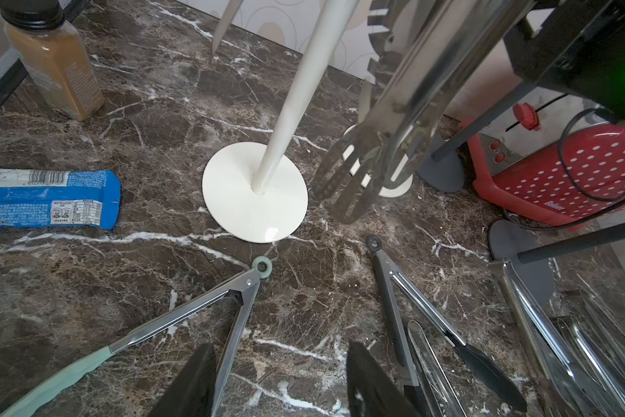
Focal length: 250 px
Left/right offset of the spice bottle at (54,64) with respect to the end effector? A rough figure will do. -> The side-to-side move that centers the gripper on the spice bottle at (54,64) is 21 centimeters to the left.
Gripper needs to go left or right to reach the blue packet at (27,201)? -> To reach the blue packet at (27,201), the hand has to go left.
Estimate the camera's range to the spice bottle at (54,64). A rough figure will do. -> The spice bottle at (54,64) is at a depth of 23 centimeters.
